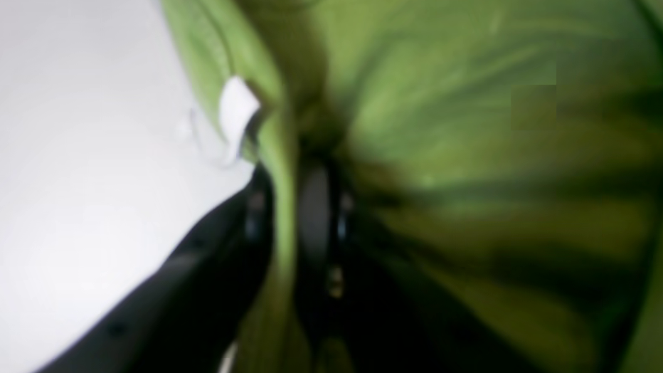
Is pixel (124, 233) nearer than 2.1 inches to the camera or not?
nope
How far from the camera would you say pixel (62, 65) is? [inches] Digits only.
4.3
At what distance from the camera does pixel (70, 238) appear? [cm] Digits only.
10.7
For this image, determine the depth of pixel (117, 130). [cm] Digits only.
11.1
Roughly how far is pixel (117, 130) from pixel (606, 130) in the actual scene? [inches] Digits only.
5.6
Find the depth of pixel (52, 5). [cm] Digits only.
10.9
